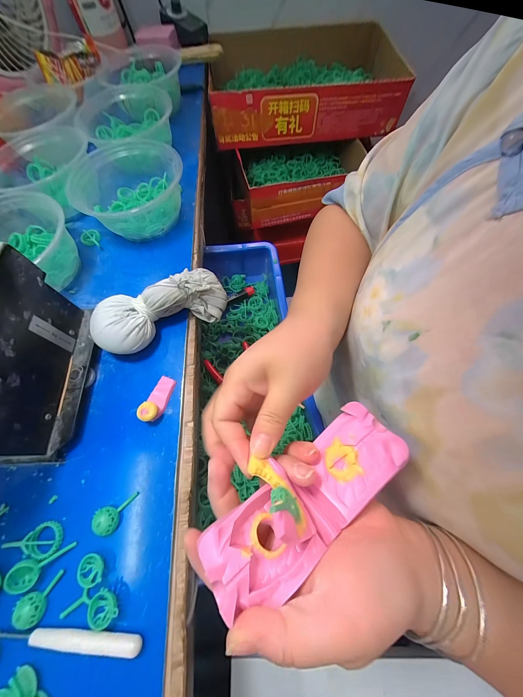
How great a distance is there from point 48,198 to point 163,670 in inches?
17.58

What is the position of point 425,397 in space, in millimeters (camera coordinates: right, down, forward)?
(113, 34, 171)

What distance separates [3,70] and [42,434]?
23.59 inches

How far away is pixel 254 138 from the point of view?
0.552 meters

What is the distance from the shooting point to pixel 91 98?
1.333 feet

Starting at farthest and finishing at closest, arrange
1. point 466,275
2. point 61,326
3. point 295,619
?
point 61,326 → point 466,275 → point 295,619

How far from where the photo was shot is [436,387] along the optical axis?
0.168 metres

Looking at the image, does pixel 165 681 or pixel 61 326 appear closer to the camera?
pixel 165 681

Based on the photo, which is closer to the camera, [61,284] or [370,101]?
[61,284]

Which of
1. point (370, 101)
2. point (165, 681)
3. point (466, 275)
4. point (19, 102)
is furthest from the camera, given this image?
point (370, 101)

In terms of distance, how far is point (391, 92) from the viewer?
1.588 ft

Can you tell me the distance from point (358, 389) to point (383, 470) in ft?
0.298

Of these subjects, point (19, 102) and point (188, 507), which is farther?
point (19, 102)

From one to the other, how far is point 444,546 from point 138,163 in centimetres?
51.2

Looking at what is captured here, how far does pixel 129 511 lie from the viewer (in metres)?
0.214

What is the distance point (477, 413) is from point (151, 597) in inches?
10.61

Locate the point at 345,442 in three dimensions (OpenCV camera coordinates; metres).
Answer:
(0.057, 0.064, 0.168)

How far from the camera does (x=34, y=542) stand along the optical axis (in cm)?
20.3

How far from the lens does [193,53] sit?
0.497m

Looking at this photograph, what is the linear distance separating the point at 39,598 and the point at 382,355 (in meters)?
0.323

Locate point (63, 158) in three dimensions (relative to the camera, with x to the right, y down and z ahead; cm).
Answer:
(-27.7, -26.6, 34.7)

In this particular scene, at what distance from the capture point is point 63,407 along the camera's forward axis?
23.7 cm

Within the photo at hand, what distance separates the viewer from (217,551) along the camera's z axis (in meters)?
0.126
